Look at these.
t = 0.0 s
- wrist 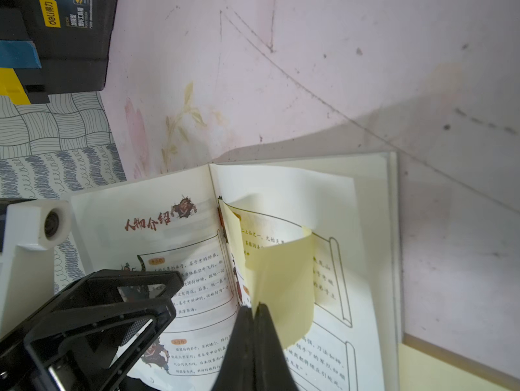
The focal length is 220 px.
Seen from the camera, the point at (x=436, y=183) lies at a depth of 8.8 centimeters.
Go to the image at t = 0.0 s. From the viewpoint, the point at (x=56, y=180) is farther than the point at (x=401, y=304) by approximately 41.9 centimeters.
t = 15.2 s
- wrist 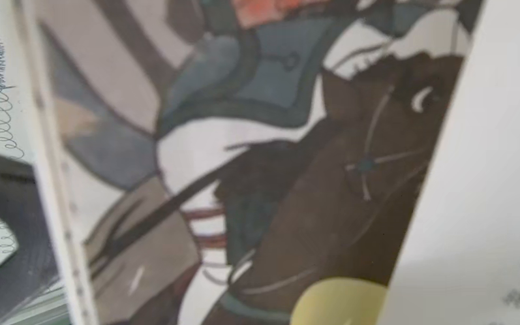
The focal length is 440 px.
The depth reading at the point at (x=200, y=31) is 5.8 centimeters.
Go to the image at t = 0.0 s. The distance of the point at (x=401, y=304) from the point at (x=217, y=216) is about 15.2 centimeters.
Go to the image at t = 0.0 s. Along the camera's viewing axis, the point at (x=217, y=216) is 21.0 centimeters out.
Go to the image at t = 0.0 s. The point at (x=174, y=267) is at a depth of 20.3 centimeters.
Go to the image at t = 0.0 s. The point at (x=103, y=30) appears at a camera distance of 31.5 centimeters.
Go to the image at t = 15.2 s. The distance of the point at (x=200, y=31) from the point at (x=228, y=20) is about 0.4 centimeters.
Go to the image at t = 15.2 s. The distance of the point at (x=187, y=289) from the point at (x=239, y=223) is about 1.4 centimeters.
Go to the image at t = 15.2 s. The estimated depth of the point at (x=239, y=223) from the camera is 7.5 centimeters.
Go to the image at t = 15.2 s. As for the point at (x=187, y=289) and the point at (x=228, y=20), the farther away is the point at (x=187, y=289).
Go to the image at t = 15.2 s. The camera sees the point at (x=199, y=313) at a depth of 8.2 centimeters.
